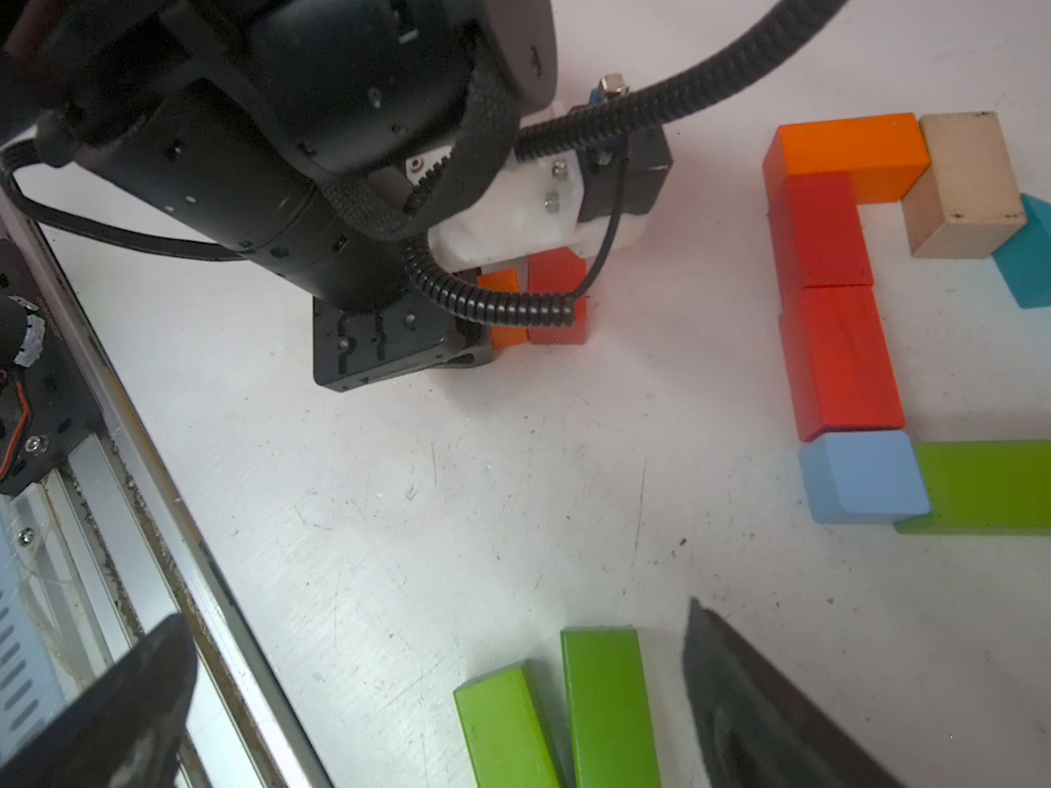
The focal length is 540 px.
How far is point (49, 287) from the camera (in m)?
0.399
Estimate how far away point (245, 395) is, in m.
0.327
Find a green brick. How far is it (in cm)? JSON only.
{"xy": [498, 714], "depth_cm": 21.3}
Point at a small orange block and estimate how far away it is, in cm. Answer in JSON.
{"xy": [874, 148], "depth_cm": 26.8}
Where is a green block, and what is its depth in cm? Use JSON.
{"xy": [997, 486], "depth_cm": 20.6}
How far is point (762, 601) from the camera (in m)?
0.231
